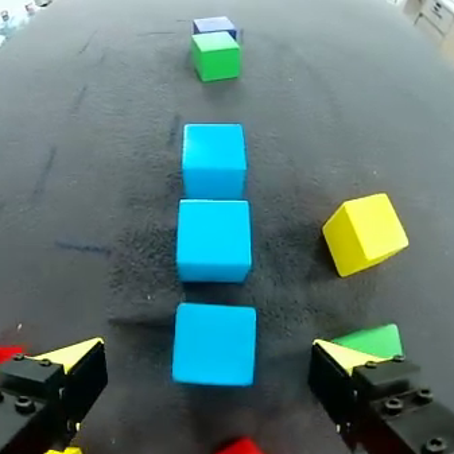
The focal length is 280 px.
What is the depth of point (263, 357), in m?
0.127
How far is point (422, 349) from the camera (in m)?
0.123
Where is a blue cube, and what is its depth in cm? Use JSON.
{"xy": [216, 336], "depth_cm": 10.1}
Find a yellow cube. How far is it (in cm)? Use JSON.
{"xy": [363, 233], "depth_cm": 11.7}
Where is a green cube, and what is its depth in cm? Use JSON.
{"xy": [216, 53], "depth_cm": 17.5}
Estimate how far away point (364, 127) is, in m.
0.184
